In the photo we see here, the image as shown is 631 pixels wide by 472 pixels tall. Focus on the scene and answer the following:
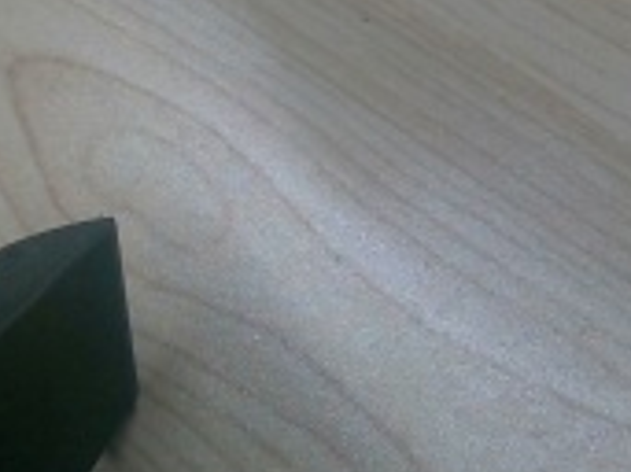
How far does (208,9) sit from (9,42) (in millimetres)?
30

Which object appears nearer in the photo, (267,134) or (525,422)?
(525,422)

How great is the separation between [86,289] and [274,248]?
0.105 ft

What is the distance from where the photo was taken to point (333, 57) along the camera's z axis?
0.118 metres

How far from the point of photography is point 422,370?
96 millimetres

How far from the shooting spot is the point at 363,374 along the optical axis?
97 millimetres

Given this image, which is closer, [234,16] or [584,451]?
[584,451]

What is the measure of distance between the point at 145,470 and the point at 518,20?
7.9 cm

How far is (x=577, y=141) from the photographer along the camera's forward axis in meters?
0.106

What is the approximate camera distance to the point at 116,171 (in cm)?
11.5

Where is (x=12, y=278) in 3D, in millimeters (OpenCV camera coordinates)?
(-26, 4, 75)

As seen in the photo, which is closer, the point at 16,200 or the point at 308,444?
the point at 308,444

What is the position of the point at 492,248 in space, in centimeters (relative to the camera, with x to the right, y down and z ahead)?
(2.3, 0.2, 10.1)

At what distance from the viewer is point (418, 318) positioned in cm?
9.9

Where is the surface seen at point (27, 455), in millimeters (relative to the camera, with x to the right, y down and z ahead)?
(-23, 18, 72)

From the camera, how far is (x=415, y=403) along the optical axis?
95 millimetres

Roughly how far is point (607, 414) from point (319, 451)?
0.033 metres

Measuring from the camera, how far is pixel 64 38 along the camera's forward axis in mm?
127

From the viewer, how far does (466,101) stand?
0.112m
